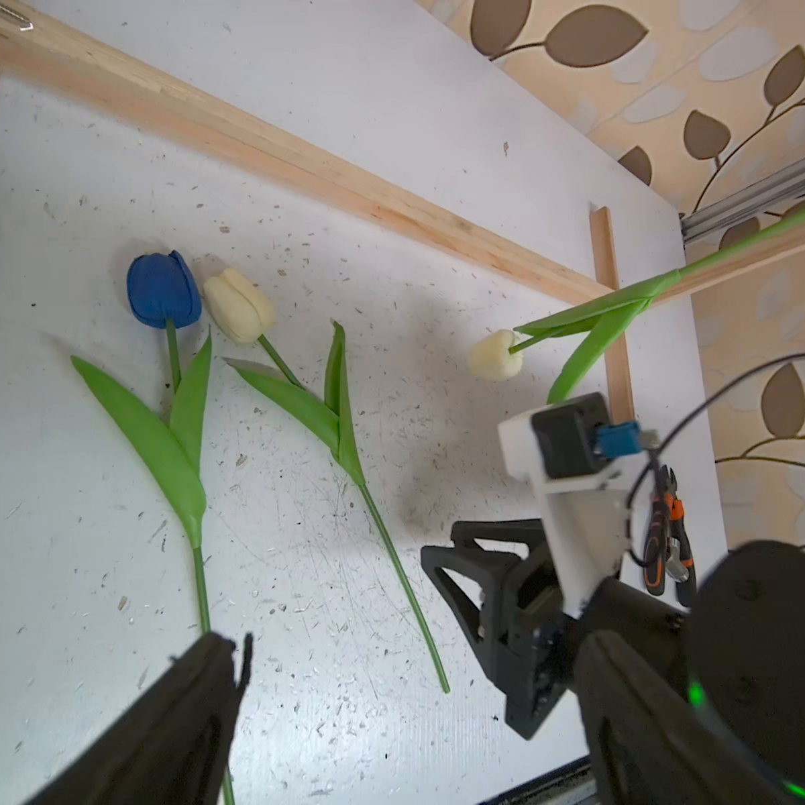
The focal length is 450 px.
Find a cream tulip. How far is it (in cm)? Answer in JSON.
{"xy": [239, 306], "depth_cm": 29.0}
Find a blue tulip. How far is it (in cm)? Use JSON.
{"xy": [163, 289], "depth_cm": 26.3}
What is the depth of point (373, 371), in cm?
36.1
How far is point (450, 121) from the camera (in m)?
0.476
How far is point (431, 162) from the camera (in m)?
0.447
